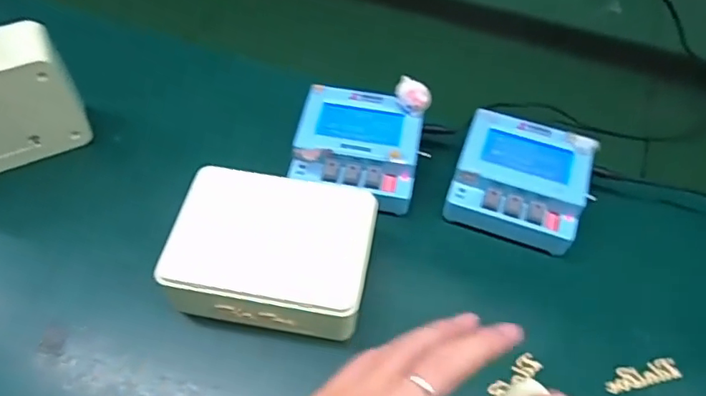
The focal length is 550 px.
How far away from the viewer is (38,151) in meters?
0.487

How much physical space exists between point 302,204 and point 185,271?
0.318ft

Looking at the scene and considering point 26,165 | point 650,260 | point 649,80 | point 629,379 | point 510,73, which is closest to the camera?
point 629,379

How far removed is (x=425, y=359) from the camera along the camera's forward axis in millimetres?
256

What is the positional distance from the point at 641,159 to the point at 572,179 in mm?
144

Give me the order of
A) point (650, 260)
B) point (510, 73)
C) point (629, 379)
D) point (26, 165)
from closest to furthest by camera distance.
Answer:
point (629, 379), point (650, 260), point (26, 165), point (510, 73)

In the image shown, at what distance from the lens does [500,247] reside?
1.478 ft

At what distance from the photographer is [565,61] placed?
683 millimetres

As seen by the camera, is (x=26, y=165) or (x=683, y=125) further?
(x=683, y=125)

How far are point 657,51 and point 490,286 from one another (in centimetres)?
41.3

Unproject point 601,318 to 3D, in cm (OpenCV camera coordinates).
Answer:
(18.8, 9.1, 41.3)

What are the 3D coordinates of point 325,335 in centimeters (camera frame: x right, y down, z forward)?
(-2.0, 9.9, 39.3)

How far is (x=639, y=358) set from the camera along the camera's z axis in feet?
1.304

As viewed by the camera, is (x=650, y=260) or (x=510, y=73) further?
(x=510, y=73)

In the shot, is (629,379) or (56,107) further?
(56,107)

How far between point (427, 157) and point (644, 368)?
23.0 centimetres

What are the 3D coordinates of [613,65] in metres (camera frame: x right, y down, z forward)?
(0.313, -0.160, 0.656)

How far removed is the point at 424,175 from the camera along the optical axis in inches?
18.64

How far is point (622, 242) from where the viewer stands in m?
0.442

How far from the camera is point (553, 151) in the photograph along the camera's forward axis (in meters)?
0.457

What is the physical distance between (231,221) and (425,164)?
0.176 meters

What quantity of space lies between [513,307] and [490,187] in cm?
9.6

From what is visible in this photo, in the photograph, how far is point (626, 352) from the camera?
0.399 metres
